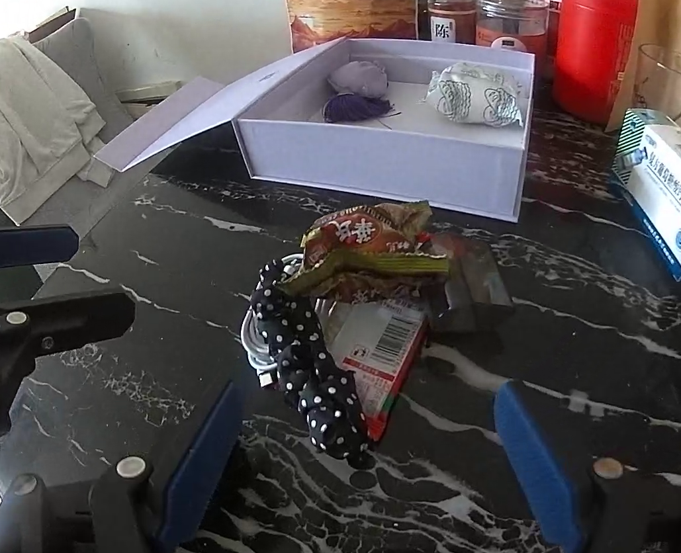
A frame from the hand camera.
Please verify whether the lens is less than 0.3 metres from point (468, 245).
Yes
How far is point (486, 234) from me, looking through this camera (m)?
0.269 metres, roughly.
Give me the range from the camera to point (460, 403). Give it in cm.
19.3 centimetres from the camera.
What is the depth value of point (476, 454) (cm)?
That's 17.4 centimetres.
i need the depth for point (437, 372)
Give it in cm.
Maybe 20.8 centimetres.
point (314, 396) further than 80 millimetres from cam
Yes
